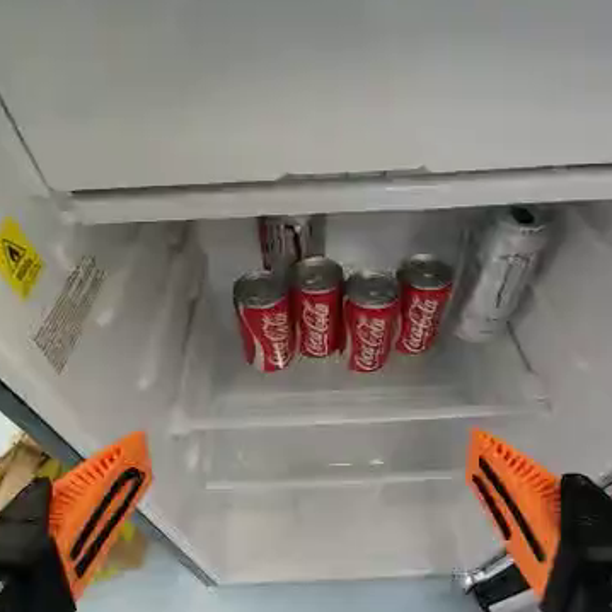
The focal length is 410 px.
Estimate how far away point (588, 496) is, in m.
0.126
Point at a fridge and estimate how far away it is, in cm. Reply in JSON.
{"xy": [363, 57], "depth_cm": 17.4}
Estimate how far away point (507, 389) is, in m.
0.454
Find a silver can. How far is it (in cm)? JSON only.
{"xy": [498, 275], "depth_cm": 39.3}
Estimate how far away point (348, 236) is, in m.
0.548
